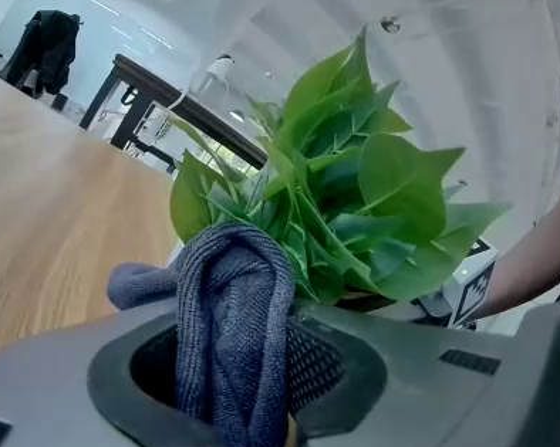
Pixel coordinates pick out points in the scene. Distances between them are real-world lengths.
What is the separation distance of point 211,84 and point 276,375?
3.094 ft

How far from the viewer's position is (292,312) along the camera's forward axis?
9.1cm

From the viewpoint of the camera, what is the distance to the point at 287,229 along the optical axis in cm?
11.8

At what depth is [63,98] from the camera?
2066 mm

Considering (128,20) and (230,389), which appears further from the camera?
(128,20)

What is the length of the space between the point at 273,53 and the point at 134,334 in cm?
518.3

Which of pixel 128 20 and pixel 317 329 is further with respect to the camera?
pixel 128 20

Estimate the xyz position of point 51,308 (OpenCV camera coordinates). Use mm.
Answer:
(-163, 73, 102)

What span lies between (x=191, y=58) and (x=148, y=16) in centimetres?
136.3

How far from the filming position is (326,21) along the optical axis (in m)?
2.508

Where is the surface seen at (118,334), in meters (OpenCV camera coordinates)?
(-0.053, 0.041, 0.058)

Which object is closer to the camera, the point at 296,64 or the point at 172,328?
the point at 172,328

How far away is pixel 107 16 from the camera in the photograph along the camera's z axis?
222.9cm

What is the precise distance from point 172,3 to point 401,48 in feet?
13.682

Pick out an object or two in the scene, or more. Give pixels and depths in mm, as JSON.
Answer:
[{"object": "grey-blue knitted cloth", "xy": [232, 312], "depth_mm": 82}]

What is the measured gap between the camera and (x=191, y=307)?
0.250ft

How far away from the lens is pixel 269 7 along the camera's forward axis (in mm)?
2598

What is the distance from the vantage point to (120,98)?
2.204 feet
